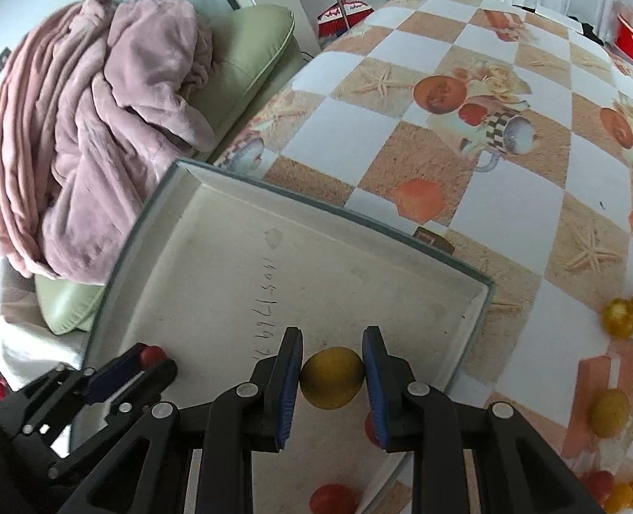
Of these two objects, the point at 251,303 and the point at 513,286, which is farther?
the point at 251,303

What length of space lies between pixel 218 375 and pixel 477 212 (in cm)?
18.0

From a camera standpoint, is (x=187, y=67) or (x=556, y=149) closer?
(x=556, y=149)

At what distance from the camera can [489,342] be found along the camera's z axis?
0.12 m

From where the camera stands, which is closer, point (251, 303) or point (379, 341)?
point (379, 341)

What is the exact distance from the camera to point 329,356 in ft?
0.36

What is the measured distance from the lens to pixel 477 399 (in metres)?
0.11

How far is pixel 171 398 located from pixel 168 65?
19.35 inches

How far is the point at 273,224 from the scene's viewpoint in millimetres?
174

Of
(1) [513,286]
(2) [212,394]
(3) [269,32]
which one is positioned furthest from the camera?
(3) [269,32]

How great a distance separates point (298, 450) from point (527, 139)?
0.24 meters

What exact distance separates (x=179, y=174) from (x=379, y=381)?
18.8 centimetres

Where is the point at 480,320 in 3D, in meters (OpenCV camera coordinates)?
(0.064, 0.025, 0.097)

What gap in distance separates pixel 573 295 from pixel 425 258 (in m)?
0.10

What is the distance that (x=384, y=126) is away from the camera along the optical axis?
7.25 inches

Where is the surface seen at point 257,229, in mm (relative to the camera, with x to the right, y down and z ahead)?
(-37, -17, 176)

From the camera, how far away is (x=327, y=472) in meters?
0.12

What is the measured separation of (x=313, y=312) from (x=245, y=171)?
4.72 inches

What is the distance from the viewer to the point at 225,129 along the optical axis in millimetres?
566

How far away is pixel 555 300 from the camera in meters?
0.11

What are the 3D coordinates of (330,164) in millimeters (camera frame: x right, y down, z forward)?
(9, -63, 186)

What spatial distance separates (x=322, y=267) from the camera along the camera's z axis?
0.509 ft

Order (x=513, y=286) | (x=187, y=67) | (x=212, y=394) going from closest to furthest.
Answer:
1. (x=513, y=286)
2. (x=212, y=394)
3. (x=187, y=67)
